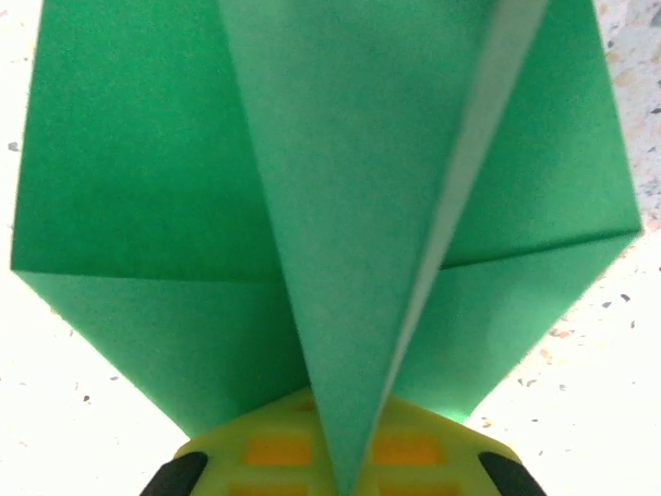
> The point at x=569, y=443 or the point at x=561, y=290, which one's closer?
The point at x=561, y=290
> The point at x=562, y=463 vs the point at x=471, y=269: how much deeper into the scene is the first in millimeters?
Roughly 34 millimeters
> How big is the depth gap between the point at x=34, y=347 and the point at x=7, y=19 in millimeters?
Roughly 28 millimeters
